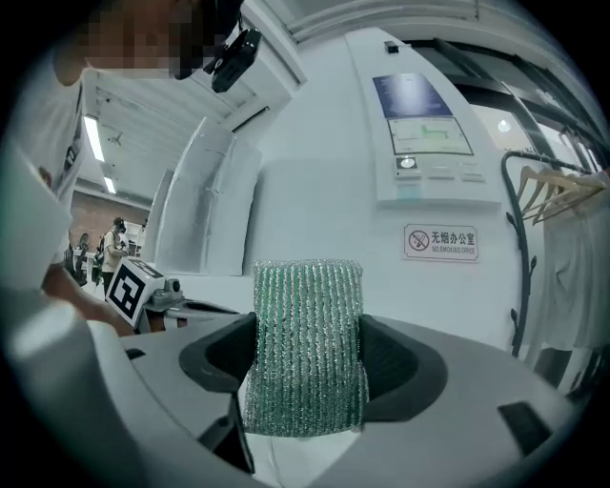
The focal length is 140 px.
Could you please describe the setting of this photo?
It is an indoor room with white walls, a no-smoking office sign and a clothes rack with hangers on the right.
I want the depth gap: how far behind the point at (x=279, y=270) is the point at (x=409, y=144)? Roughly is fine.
0.29m
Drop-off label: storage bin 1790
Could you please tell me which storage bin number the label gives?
The label gives storage bin 1790.
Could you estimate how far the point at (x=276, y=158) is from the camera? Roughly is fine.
0.76m
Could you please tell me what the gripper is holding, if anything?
The gripper is holding a green and silvery scrubbing sponge.
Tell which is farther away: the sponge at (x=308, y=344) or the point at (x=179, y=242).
the point at (x=179, y=242)
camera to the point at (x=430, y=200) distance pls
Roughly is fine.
0.35m
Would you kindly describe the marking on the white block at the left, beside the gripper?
It has a black and white square marker pattern, like a fiducial tag.
